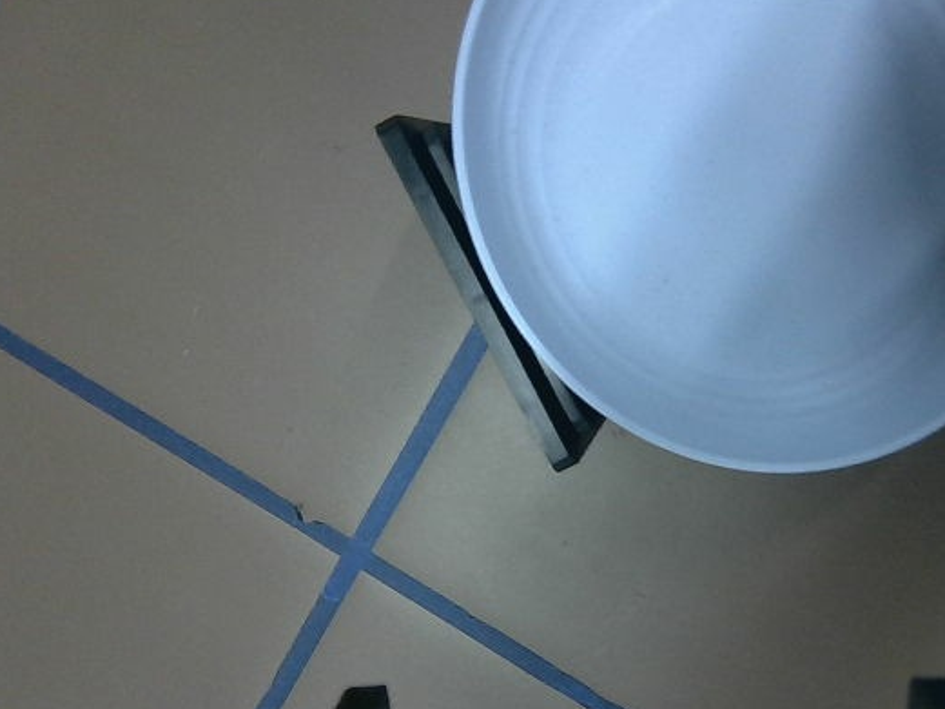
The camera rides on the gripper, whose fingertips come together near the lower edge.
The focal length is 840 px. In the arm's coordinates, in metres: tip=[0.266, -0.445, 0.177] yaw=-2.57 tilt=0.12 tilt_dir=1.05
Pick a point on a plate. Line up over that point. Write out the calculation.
Plate: pixel (773, 194)
Where the gripper would land: (661, 461)
Error right in the picture: about 0.041 m
Error up in the picture: about 0.103 m
Picture right, in the arm's axes = (cos(yaw), sin(yaw)) = (cos(-2.57), sin(-2.57)) = (-0.841, -0.541)
Picture up, in the arm's axes = (-sin(yaw), cos(yaw)) = (0.541, -0.841)
Move = error right * picture right + error up * picture up = 0.041 * (-0.841, -0.541) + 0.103 * (0.541, -0.841) = (0.021, -0.109) m
New position = tip + move = (0.266, -0.445) + (0.021, -0.109) = (0.287, -0.554) m
Distance to move = sqrt(0.021^2 + (-0.109)^2) = 0.111 m
Already lined up (within 0.02 m)? 0.111 >= 0.02, so no
